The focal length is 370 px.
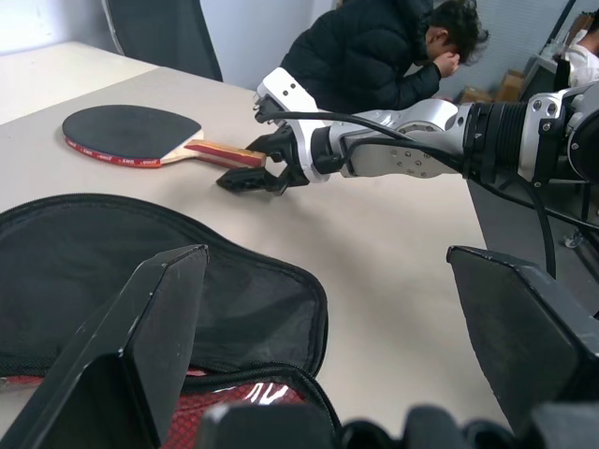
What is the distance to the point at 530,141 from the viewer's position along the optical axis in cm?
26.2

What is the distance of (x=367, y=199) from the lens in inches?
17.19

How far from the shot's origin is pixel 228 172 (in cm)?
40.2

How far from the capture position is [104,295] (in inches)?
10.02

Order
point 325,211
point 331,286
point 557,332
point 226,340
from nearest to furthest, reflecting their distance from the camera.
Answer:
point 557,332, point 226,340, point 331,286, point 325,211

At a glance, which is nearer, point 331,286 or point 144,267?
point 144,267

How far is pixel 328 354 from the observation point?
25.9 centimetres

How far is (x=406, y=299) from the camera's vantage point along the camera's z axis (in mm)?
316

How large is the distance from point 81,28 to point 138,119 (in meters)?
0.403

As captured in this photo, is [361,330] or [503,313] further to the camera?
[361,330]

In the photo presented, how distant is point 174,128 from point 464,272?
454 millimetres

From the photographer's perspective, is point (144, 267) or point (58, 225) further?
point (58, 225)

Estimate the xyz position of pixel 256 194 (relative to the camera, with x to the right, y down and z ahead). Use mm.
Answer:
(-45, -37, 407)

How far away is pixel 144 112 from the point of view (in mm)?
501

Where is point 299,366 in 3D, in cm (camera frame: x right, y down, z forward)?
(0.1, 9.0, 24.2)

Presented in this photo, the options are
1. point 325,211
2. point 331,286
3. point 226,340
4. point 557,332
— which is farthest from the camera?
point 325,211

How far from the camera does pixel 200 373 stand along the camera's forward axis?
0.710ft

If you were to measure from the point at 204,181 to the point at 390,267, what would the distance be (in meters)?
0.218

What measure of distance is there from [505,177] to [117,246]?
12.14 inches

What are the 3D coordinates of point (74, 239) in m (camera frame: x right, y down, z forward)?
(-0.175, 0.009, 0.289)

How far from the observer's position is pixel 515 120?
0.270 m

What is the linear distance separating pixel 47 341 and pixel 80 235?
0.100 meters

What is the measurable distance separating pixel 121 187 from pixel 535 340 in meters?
0.376
